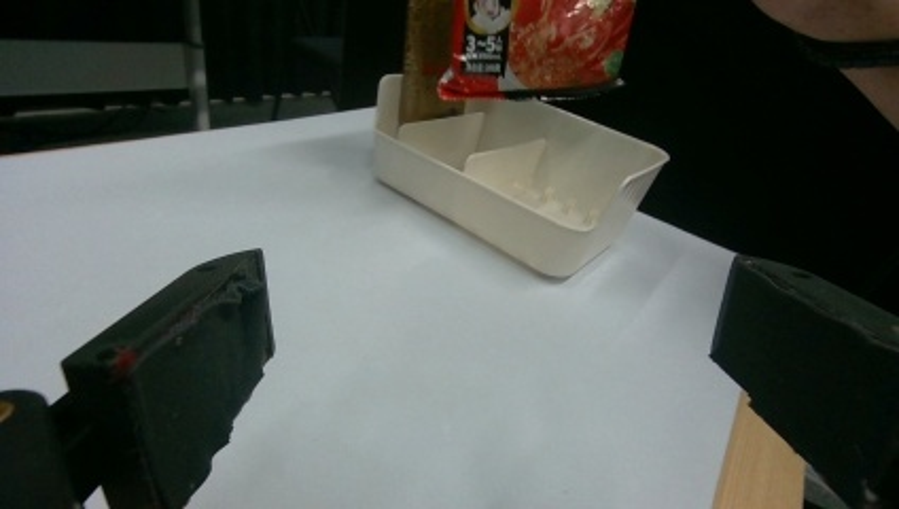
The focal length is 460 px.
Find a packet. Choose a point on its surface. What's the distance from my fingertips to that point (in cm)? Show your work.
Where the fingertips would meet: pixel (491, 281), depth: about 11.2 cm
Packet: pixel (537, 47), depth: about 33.7 cm
Forward = object depth - fingertip depth = 33.7 - 11.2 = 22.5 cm
Right of the fingertips: about 5.6 cm
Down from the fingertips: about -15.9 cm
Distance = sqrt(forward^2 + right^2 + down^2) = sqrt(22.5^2 + 5.6^2 + (-15.9)^2) = 28.1 cm
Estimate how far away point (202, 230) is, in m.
0.317
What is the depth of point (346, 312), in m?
0.278
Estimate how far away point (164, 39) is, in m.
1.591
